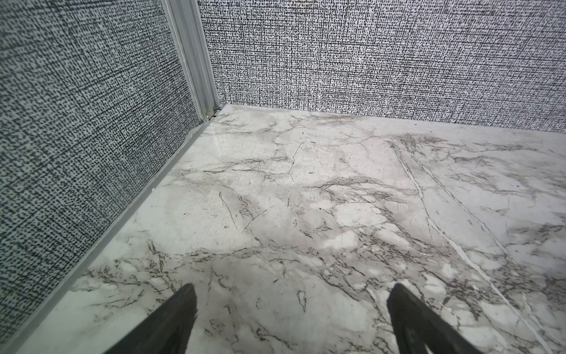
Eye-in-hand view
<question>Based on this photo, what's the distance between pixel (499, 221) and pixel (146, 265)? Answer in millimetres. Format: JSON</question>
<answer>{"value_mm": 392}</answer>
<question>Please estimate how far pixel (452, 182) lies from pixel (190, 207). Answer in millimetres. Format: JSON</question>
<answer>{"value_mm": 352}</answer>
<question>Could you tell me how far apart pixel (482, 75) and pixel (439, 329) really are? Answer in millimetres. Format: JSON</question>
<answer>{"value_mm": 501}</answer>
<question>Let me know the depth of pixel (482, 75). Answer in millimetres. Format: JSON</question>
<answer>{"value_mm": 376}</answer>
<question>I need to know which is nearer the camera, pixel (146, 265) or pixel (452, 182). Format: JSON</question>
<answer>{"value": "pixel (146, 265)"}</answer>
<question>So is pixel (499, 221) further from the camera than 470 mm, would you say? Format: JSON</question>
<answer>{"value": false}</answer>
